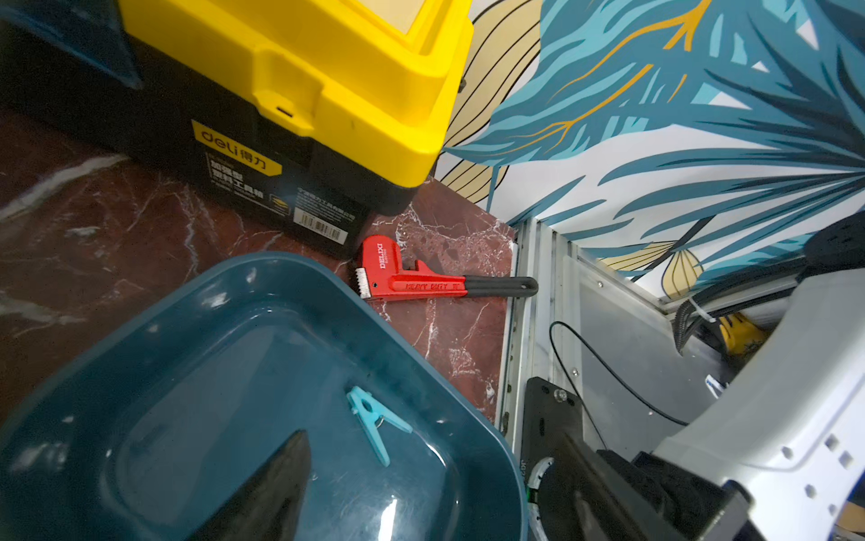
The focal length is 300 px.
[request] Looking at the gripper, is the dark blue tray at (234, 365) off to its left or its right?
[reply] left
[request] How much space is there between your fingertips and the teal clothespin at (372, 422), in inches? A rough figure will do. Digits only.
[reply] 6
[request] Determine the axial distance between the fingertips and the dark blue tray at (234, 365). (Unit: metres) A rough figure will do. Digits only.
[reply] 0.09
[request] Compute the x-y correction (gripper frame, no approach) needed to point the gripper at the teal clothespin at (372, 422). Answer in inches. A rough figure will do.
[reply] 2 left, 4 down
